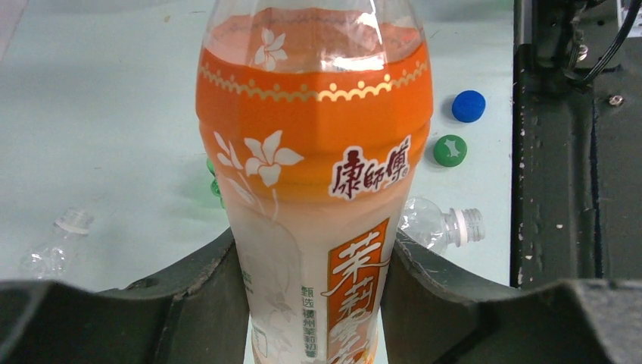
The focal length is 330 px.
Which direction, left or right, should a viewer glance to move from the green cap at 449,151 over to the bottle at 315,66 in this picture?
left

Which side of the green cap at 449,151 needs a block so the bottle at 315,66 can't slide sideways into it, right or left, from the camera's view?
left

A rope from the camera is just long enough to reach the bottle at 315,66. Would it reach the blue cap at 469,104 too?
no

